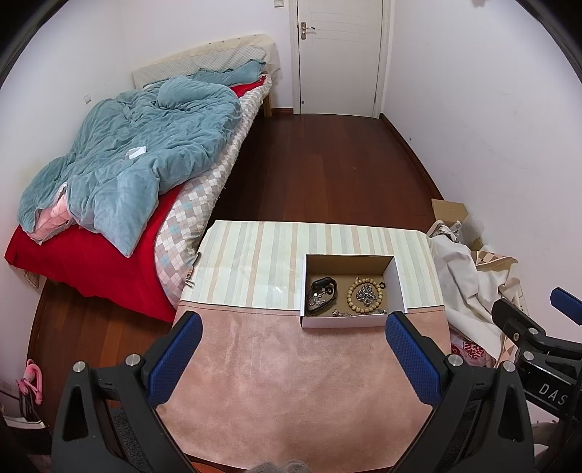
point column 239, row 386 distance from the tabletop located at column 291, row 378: 93 mm.
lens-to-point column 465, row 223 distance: 838 mm.
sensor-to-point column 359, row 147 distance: 1624 mm.
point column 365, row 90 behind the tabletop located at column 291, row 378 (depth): 1457 mm.
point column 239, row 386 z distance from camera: 329 mm.
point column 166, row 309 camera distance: 562 mm.
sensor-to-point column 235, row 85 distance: 1393 mm.
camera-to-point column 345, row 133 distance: 1781 mm.
